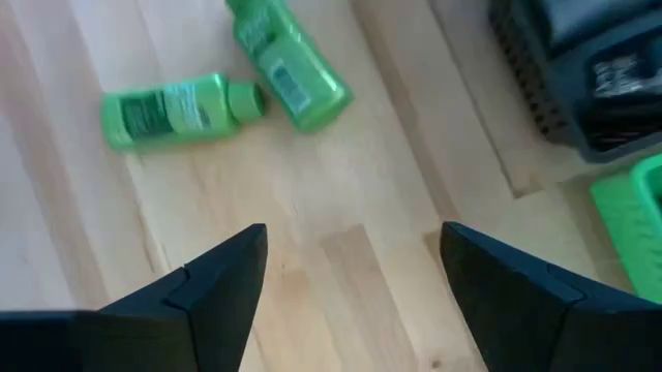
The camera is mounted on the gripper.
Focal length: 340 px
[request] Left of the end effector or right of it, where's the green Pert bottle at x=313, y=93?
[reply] Looks like left.
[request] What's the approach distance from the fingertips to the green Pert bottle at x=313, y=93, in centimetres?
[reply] I'd say 9.6 centimetres.
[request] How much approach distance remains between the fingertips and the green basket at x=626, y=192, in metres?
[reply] Roughly 0.040 metres.
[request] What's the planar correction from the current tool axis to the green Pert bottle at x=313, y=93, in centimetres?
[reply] You'd move 1.9 centimetres left and 3.8 centimetres up.
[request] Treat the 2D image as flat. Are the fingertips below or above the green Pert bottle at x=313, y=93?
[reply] In the 2D image, the fingertips are below the green Pert bottle at x=313, y=93.
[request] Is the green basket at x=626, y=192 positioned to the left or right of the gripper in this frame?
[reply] Right, that's it.
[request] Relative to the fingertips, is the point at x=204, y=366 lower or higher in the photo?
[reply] The point at x=204, y=366 is lower in the photo.
